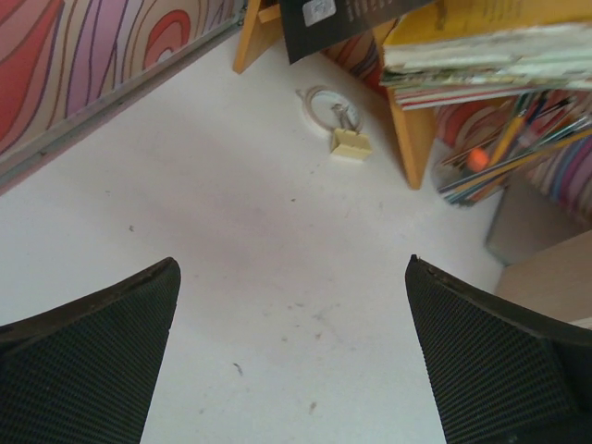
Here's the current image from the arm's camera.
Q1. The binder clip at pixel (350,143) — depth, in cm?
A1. 47.3 cm

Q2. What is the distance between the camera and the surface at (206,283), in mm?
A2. 339 mm

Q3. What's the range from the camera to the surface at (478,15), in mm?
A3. 353 mm

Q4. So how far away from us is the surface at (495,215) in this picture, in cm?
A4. 55.4 cm

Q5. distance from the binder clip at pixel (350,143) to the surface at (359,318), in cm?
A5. 22.3 cm

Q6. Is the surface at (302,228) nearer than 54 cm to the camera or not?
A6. Yes

